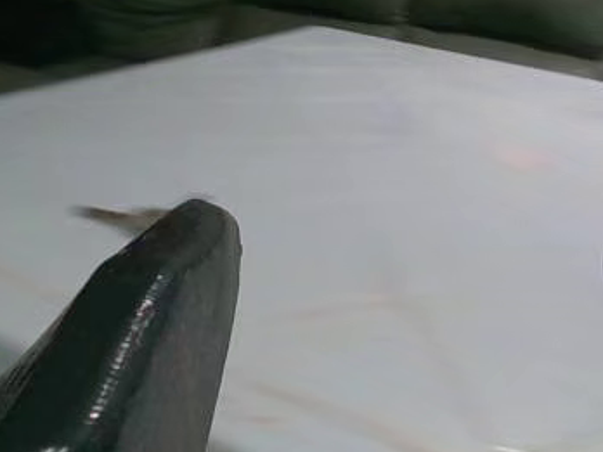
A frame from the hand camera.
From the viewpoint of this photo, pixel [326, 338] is 305 mm away.
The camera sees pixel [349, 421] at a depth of 259 mm.
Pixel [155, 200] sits 417 mm from the camera.
